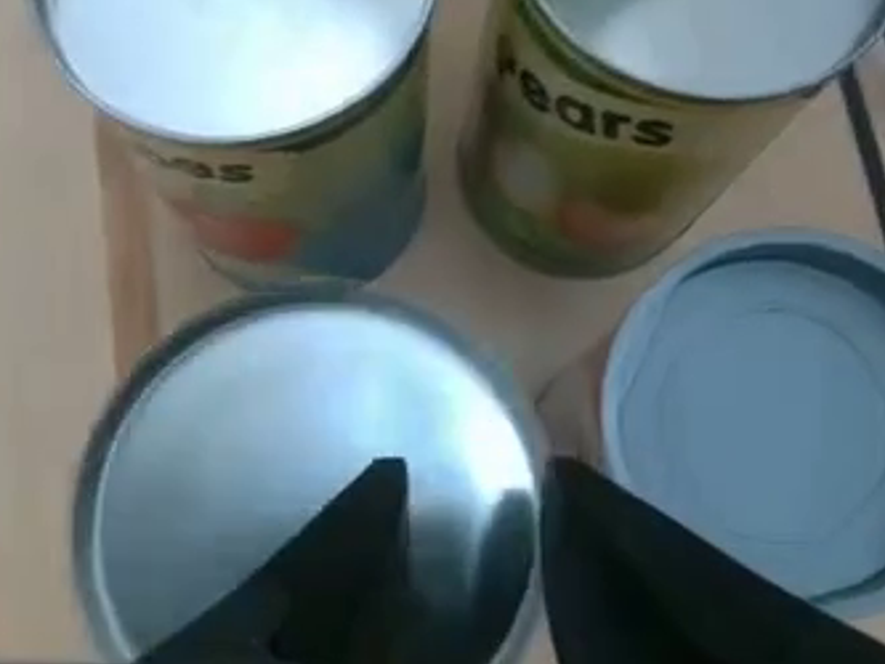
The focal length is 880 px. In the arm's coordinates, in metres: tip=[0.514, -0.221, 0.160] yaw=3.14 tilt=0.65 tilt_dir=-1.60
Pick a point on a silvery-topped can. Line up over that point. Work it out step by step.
Silvery-topped can: pixel (293, 466)
Where the gripper would land: (479, 503)
Offset right in the picture ≈ -0.024 m
Offset up in the picture ≈ 0.005 m
Picture right, in the arm's axes = (cos(yaw), sin(yaw)) = (cos(3.14), sin(3.14)) = (-1.000, 0.002)
Picture up, in the arm's axes = (-sin(yaw), cos(yaw)) = (-0.002, -1.000)
Move = offset right × picture right + offset up × picture up = -0.024 × (-1.000, 0.002) + 0.005 × (-0.002, -1.000) = (0.024, -0.005) m
New position = tip + move = (0.514, -0.221) + (0.024, -0.005) = (0.538, -0.226) m
Length of the move = √(0.024² + (-0.005)²) = 0.025 m
Already lined up (within 0.02 m)? 0.025 ≥ 0.02, so no
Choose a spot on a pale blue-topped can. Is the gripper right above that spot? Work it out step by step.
Pale blue-topped can: pixel (798, 410)
Where the gripper would land: (479, 503)
Offset right in the picture ≈ 0.056 m
Offset up in the picture ≈ 0.018 m
Picture right, in the arm's axes = (cos(yaw), sin(yaw)) = (cos(3.14), sin(3.14)) = (-1.000, 0.002)
Picture up, in the arm's axes = (-sin(yaw), cos(yaw)) = (-0.002, -1.000)
Move = offset right × picture right + offset up × picture up = 0.056 × (-1.000, 0.002) + 0.018 × (-0.002, -1.000) = (-0.056, -0.018) m
New position = tip + move = (0.514, -0.221) + (-0.056, -0.018) = (0.458, -0.239) m
Length of the move = √((-0.056)² + (-0.018)²) = 0.059 m
Lined up (within 0.02 m)? 0.059 ≥ 0.02, so no
